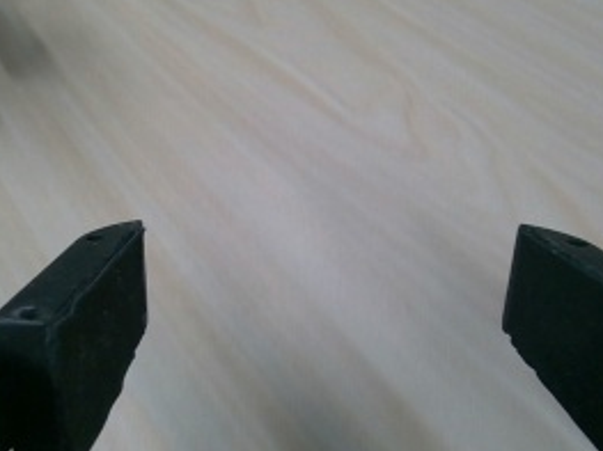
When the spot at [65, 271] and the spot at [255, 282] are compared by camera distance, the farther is the spot at [255, 282].
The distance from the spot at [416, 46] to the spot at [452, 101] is 35 mm.
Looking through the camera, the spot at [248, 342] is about 151 mm away.
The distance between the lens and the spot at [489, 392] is 143 mm.
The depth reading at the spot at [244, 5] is 237 mm.
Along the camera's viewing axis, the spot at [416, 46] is 218 mm out.
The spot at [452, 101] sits 201 mm from the camera.
